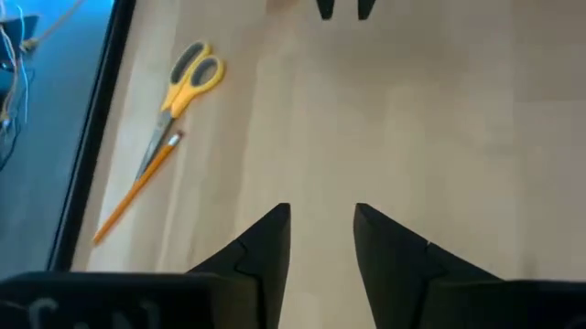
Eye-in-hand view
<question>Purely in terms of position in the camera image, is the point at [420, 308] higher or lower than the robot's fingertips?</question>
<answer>Lower.</answer>
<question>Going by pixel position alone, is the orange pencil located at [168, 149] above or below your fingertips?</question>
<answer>Above.</answer>
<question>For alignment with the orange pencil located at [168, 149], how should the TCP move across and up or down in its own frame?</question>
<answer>Left: 16.2 cm / down: 4.4 cm.</answer>
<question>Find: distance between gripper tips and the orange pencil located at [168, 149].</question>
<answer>29.3 cm.</answer>
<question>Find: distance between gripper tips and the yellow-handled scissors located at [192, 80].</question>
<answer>30.5 cm.</answer>
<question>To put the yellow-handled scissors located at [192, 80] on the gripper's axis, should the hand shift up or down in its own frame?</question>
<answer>Up.</answer>
